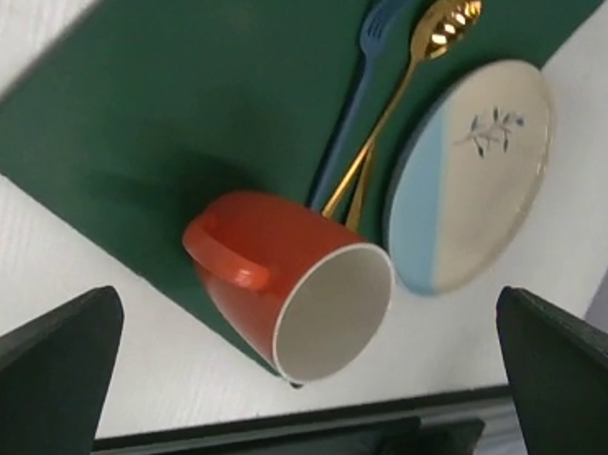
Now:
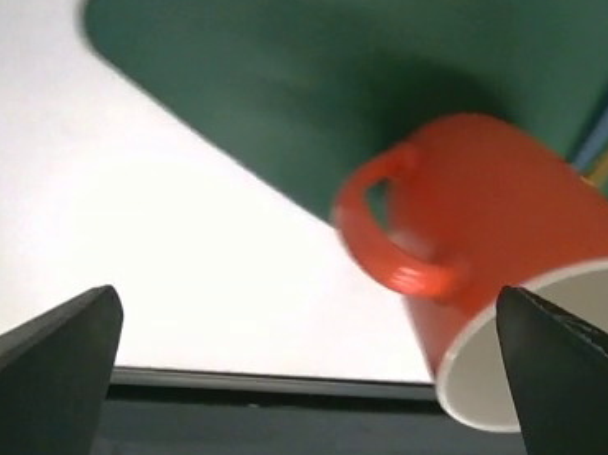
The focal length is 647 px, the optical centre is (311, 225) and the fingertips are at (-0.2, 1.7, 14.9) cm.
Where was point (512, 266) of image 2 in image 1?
[301, 260]
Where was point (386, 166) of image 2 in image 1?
[200, 224]
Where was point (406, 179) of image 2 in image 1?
[212, 232]
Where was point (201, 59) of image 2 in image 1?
[61, 163]
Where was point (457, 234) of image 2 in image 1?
[262, 253]
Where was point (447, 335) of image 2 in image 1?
[271, 313]
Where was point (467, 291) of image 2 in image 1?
[278, 283]
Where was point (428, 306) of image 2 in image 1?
[253, 302]
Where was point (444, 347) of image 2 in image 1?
[270, 322]
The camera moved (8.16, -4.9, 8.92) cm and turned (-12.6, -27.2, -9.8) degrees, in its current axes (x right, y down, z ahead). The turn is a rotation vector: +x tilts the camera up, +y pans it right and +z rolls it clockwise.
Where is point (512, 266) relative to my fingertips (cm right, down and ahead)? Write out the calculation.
Same point in image 1: (301, 260)
Lens distortion: small
Corrected for the turn = (301, 260) rotated by (12.6, 27.2, 9.8) degrees = (639, 137)
Disparity in y = 137 - 266 = -129 px
Pixels from centre = 137 - 225 = -88 px
Depth = (focal length * move down - pixels from centre * move ahead) / disparity = (647 * (-4.9) - (-88) * 8.92) / (-129) = (-3170.3 - (-784.96)) / (-129) = -2385.34 / (-129) = 18.5 cm
Right of the camera = (x - centre x) * depth / focal length = (512 - 311) * 18.5 / 647 = 5.7 cm
Down from the camera = (y - centre y) * depth / focal length = (266 - 225) * 18.5 / 647 = 1.2 cm
From the fingertips = (right, down, depth) - fingertips = (5.7, 1.2, 18.5) - (-0.2, 1.7, 14.9) = (5.9, -0.5, 3.6) cm
Is that point where the fingertips would close? no
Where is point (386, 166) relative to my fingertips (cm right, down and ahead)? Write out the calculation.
Same point in image 1: (200, 224)
Lens distortion: small
Corrected for the turn = (200, 224) rotated by (12.6, 27.2, 9.8) degrees = (531, 82)
Disparity in x = 531 - 386 = 145 px
Pixels from centre = 531 - 311 = 220 px
Depth = (focal length * move right - pixels from centre * move ahead) / disparity = (647 * 8.16 - 220 * 8.92) / 145 = (5279.52 - 1962.4) / 145 = 3317.12 / 145 = 22.9 cm
Right of the camera = (x - centre x) * depth / focal length = (386 - 311) * 22.9 / 647 = 2.7 cm
Down from the camera = (y - centre y) * depth / focal length = (166 - 225) * 22.9 / 647 = -2.1 cm
From the fingertips = (right, down, depth) - fingertips = (2.7, -2.1, 22.9) - (-0.2, 1.7, 14.9) = (2.9, -3.8, 8.0) cm
Is that point where the fingertips would close? no
